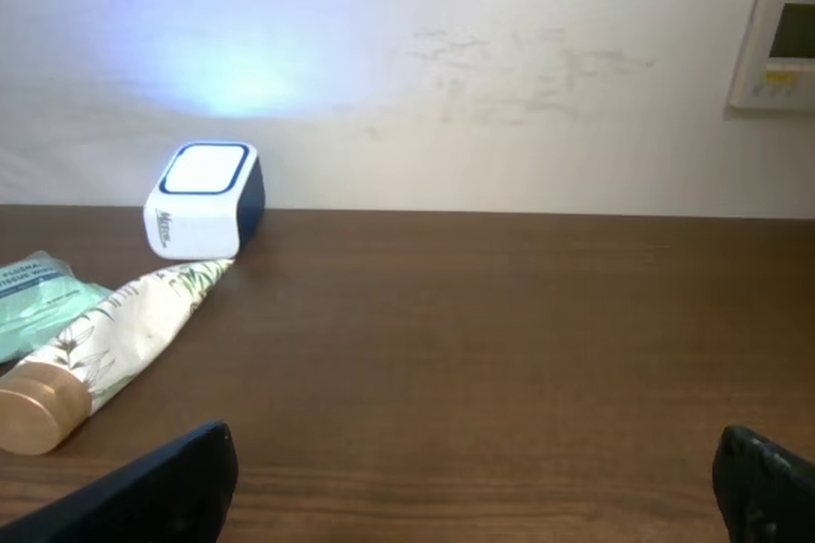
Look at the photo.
Estimate how far the soft green-and-white tissue pack sits to the left or right of the gripper tips. Measure in inches. No need to be exact.
=> With respect to the gripper tips, the lateral displacement of the soft green-and-white tissue pack is 13 in left.
How far ahead of the fingertips, along the approach axis, is the soft green-and-white tissue pack, in inches? No need to be exact.
=> The soft green-and-white tissue pack lies ahead of the gripper tips, along the gripper axis, by 10 in.
